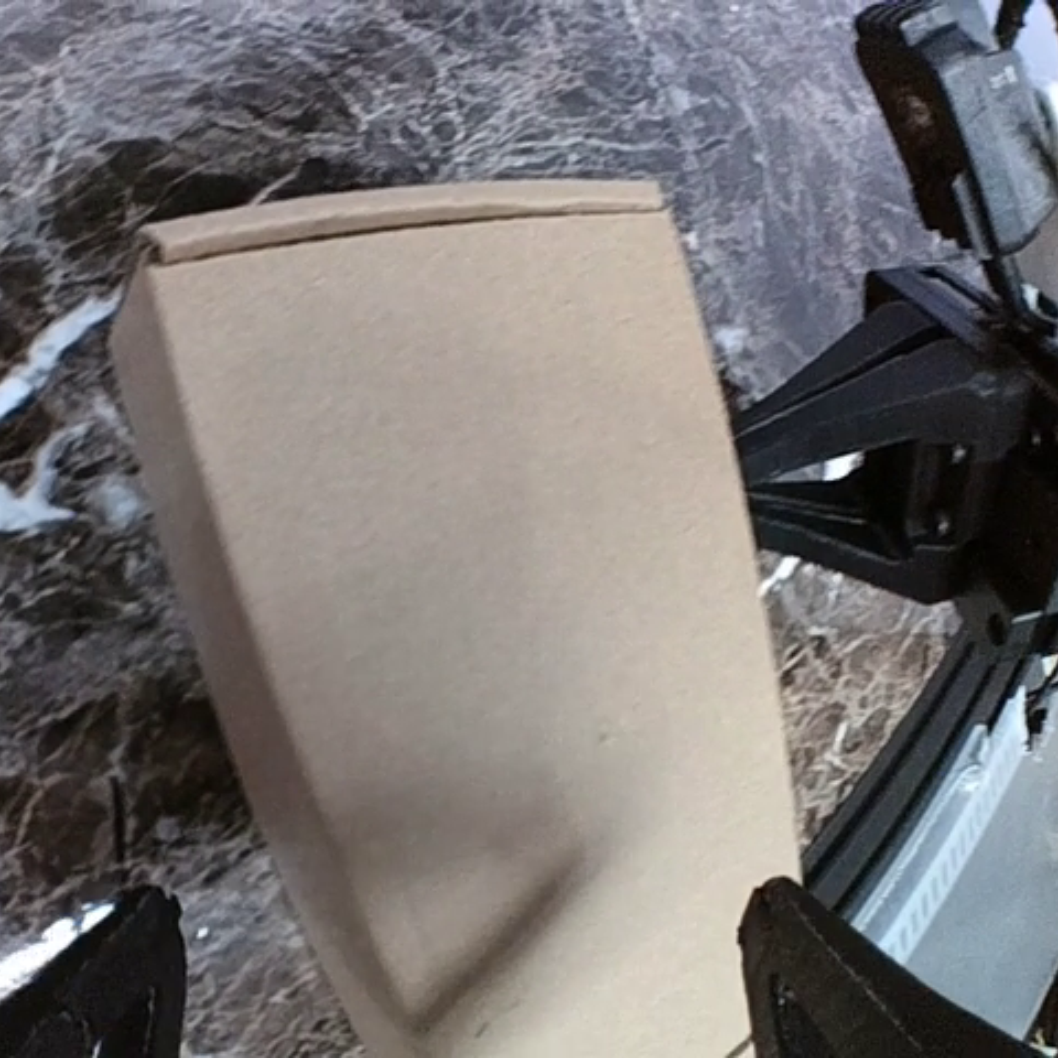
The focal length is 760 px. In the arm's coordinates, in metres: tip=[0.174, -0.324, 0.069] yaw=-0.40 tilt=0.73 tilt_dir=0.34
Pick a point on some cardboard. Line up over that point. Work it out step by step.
Cardboard: at (433, 430)
Spot straight below the gripper: (453, 920)
Gap right in the image ≈ -0.002 m
Gap up in the image ≈ 0.067 m
Image right, in the arm's axes = (cos(yaw), sin(yaw)) = (cos(-0.40), sin(-0.40)) = (0.921, -0.389)
Image up, in the arm's axes = (-sin(yaw), cos(yaw)) = (0.389, 0.921)
Move = gap right × image right + gap up × image up = -0.002 × (0.921, -0.389) + 0.067 × (0.389, 0.921) = (0.024, 0.062) m
Goal = tip + move = (0.174, -0.324) + (0.024, 0.062) = (0.198, -0.262) m
Distance to move = √(0.024² + 0.062²) = 0.066 m
Lined up before the move (within 0.02 m)? 0.066 ≥ 0.02, so no
